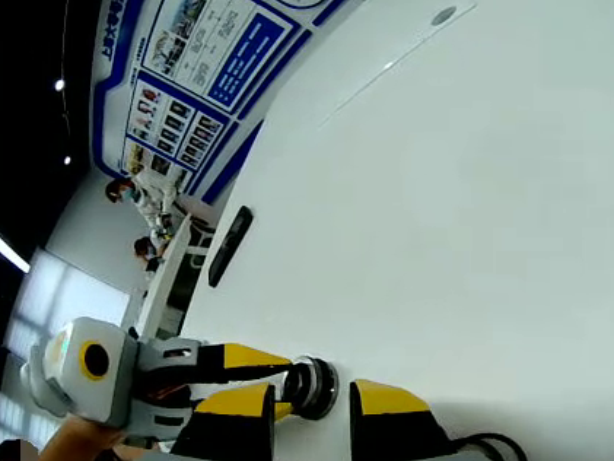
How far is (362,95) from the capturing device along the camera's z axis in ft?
1.25

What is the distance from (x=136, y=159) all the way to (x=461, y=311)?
153.86 inches

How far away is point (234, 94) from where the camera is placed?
7.759ft

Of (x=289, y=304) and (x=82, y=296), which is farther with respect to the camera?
(x=82, y=296)

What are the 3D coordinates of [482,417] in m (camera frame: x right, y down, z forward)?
(0.074, 0.079, 0.097)

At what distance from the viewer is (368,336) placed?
0.18m

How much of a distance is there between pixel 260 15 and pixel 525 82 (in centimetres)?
216.1

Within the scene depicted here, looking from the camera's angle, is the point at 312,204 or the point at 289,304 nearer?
the point at 289,304

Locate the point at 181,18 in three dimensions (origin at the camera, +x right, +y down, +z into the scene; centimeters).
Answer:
(-94.4, -159.7, 177.3)

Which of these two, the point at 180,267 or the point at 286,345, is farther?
the point at 180,267

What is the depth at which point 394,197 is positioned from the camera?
0.23 metres

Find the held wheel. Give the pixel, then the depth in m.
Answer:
(309,385), 0.177 m

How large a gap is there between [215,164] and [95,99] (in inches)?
63.13

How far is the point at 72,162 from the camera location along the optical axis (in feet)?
10.55

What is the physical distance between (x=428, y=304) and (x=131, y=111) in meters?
3.35

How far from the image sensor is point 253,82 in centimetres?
224.2

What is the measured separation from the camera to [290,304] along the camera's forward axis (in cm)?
28.4

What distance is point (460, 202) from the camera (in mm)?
167
